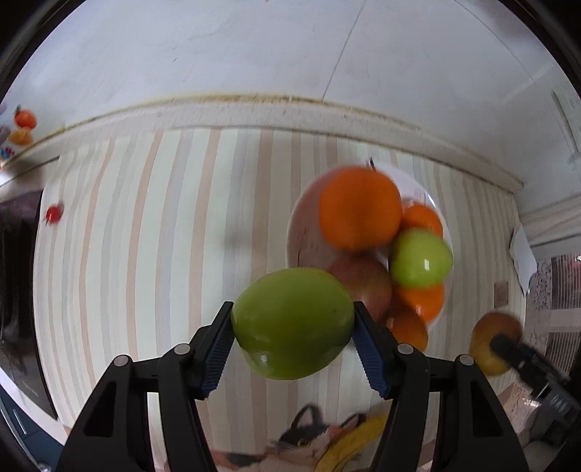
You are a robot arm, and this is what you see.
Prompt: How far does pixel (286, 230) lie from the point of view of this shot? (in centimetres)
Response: 23.1 centimetres.

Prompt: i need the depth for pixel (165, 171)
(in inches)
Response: 8.6 inches.

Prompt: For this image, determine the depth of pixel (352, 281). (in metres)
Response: 0.168 metres.

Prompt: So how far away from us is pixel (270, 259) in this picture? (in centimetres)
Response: 22.3 centimetres.

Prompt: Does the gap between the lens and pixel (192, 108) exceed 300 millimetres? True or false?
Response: False.

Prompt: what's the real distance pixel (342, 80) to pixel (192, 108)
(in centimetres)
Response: 16.7 centimetres.

